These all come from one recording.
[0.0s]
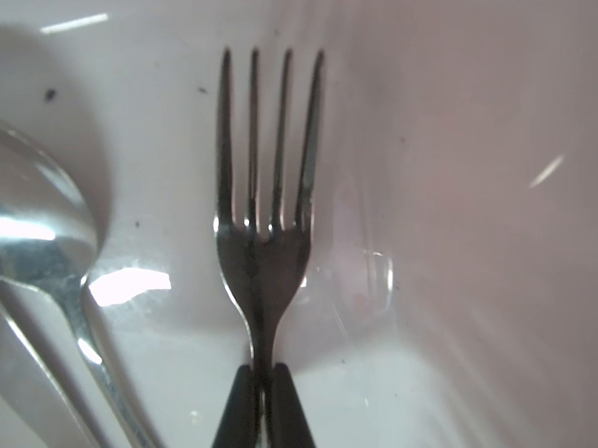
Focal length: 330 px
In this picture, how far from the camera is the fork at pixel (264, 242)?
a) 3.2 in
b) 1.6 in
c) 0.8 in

a) 3.2 in

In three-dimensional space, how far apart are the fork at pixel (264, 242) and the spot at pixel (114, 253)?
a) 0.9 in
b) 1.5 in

b) 1.5 in

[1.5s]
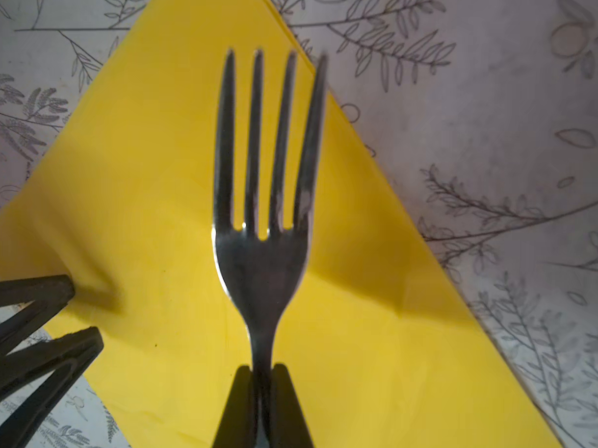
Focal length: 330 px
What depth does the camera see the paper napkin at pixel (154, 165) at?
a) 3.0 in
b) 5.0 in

b) 5.0 in

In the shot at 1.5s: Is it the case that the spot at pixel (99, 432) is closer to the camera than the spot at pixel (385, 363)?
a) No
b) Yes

a) No

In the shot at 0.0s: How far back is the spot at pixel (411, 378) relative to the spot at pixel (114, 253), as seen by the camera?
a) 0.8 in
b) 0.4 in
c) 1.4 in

c) 1.4 in

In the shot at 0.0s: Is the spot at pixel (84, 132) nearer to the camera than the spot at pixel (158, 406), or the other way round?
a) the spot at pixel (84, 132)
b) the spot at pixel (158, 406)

a) the spot at pixel (84, 132)

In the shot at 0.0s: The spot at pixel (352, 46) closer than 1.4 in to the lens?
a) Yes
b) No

b) No

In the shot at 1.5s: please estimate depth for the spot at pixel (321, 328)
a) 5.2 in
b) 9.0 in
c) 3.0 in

a) 5.2 in

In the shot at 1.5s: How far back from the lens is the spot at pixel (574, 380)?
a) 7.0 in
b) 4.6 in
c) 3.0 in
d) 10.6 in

b) 4.6 in

